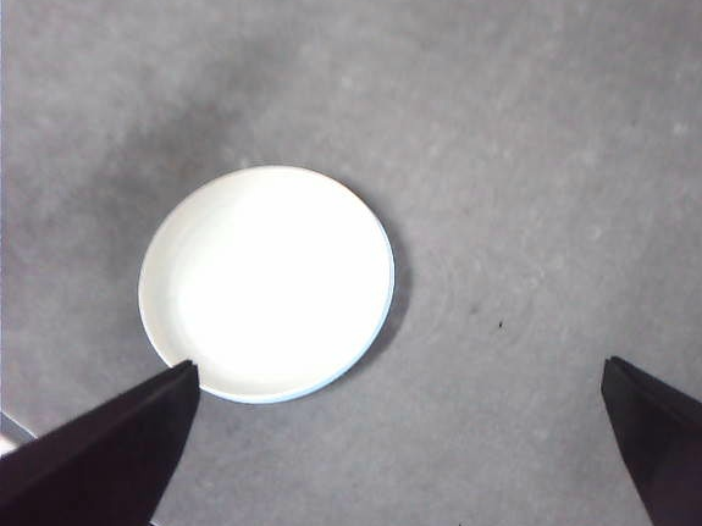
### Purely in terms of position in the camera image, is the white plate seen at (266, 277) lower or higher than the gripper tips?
higher

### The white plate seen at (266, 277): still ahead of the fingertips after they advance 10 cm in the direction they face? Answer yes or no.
yes

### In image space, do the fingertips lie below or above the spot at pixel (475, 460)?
above

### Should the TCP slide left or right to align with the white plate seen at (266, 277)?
left

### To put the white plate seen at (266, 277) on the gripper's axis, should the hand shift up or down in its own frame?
down

